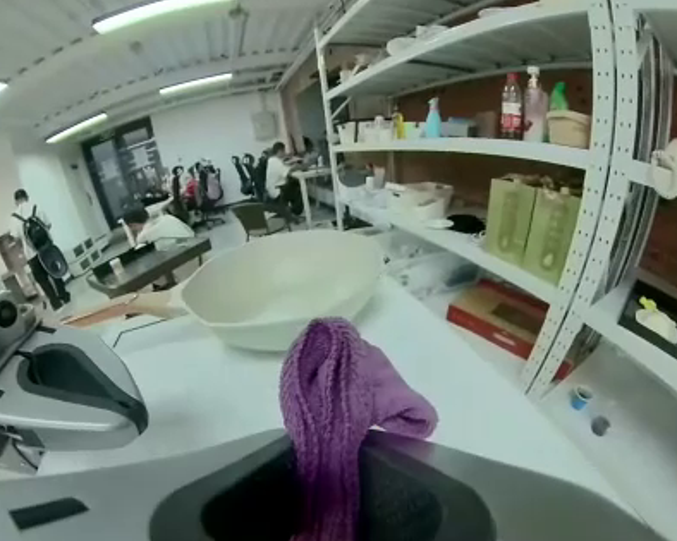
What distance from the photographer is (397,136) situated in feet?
4.52

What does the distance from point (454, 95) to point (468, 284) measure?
127.7cm

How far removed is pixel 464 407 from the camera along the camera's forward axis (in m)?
0.24

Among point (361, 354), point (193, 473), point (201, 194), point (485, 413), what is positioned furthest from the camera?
point (201, 194)

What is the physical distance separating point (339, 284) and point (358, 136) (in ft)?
5.29

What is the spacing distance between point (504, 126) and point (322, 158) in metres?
3.17

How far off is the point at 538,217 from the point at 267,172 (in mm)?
3336

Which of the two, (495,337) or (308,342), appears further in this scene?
(495,337)

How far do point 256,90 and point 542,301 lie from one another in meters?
6.60

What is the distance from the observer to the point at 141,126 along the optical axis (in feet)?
14.75

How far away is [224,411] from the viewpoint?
0.852 feet

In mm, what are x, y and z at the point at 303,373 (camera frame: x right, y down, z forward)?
(-14, 42, 99)

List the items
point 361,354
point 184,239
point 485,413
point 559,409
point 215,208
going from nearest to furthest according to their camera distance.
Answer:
point 361,354
point 485,413
point 559,409
point 184,239
point 215,208

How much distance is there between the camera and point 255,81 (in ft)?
16.61

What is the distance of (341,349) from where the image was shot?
0.10m

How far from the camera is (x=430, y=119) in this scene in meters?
1.15

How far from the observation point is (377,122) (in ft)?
5.23

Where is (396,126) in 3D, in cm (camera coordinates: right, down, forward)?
(31.8, -79.9, 135.7)

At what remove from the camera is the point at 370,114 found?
2447 millimetres

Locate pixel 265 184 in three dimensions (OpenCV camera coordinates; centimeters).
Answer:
(-100.9, -121.9, 353.1)

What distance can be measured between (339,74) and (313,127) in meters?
1.21

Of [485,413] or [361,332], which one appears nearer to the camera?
[485,413]

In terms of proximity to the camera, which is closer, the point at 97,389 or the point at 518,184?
the point at 97,389
